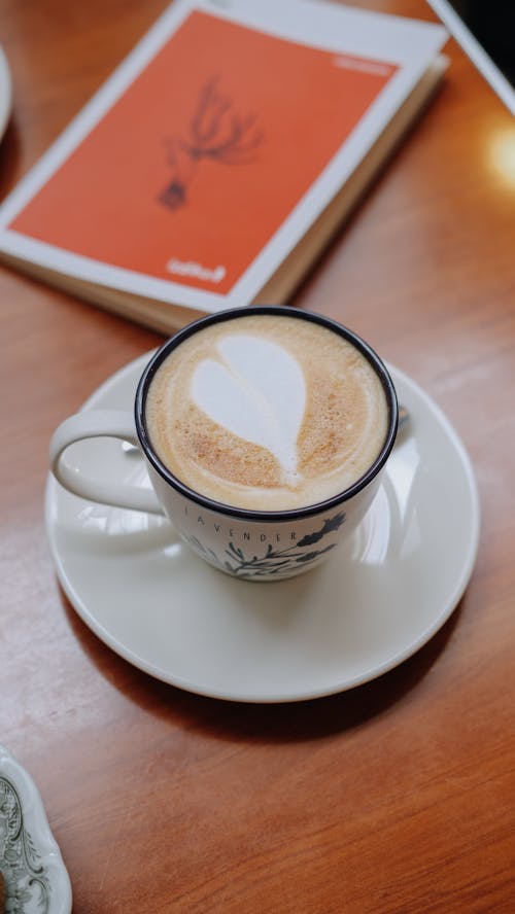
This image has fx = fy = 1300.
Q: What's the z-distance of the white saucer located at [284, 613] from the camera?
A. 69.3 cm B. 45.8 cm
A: B.
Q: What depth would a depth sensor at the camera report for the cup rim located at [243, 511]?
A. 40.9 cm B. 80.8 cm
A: A.
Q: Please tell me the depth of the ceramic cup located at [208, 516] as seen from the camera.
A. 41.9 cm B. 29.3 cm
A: A.
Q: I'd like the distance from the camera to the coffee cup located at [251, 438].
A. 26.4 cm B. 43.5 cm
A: B.
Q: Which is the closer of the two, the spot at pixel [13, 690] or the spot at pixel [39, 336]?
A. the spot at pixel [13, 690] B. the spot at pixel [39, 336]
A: A.
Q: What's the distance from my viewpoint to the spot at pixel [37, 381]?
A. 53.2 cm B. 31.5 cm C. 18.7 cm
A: A.
